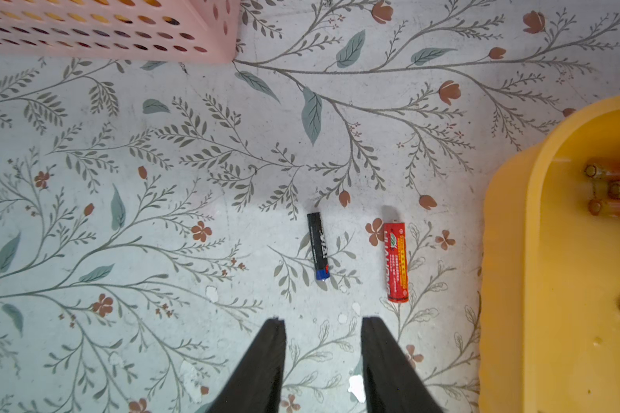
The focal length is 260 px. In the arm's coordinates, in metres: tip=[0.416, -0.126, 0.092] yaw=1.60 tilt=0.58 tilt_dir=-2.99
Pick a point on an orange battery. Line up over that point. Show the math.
Orange battery: pixel (603, 169)
Going straight down, the gripper lands at: (342, 273)
Gap right in the image ~ 0.170 m
Gap up in the image ~ 0.064 m
Image right, in the arm's axes = (cos(yaw), sin(yaw)) = (cos(1.60), sin(1.60)) = (-0.029, 1.000)
Image up, in the arm's axes = (-sin(yaw), cos(yaw)) = (-1.000, -0.029)
Move = gap right * image right + gap up * image up = 0.170 * (-0.029, 1.000) + 0.064 * (-1.000, -0.029) = (-0.069, 0.168) m
New position = tip + move = (0.416, -0.126) + (-0.069, 0.168) = (0.347, 0.042) m
Distance to move = sqrt((-0.069)**2 + 0.168**2) = 0.182 m
Lined up before the move (within 0.02 m)? 0.182 >= 0.02, so no
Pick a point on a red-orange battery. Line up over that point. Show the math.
Red-orange battery: pixel (396, 270)
Going straight down, the gripper lands at: (342, 273)
Gap right in the image ~ 0.036 m
Gap up in the image ~ 0.005 m
Image right, in the arm's axes = (cos(yaw), sin(yaw)) = (cos(1.60), sin(1.60)) = (-0.029, 1.000)
Image up, in the arm's axes = (-sin(yaw), cos(yaw)) = (-1.000, -0.029)
Move = gap right * image right + gap up * image up = 0.036 * (-0.029, 1.000) + 0.005 * (-1.000, -0.029) = (-0.006, 0.036) m
New position = tip + move = (0.416, -0.126) + (-0.006, 0.036) = (0.410, -0.090) m
Distance to move = sqrt((-0.006)**2 + 0.036**2) = 0.036 m
Lined up before the move (within 0.02 m)? 0.036 >= 0.02, so no
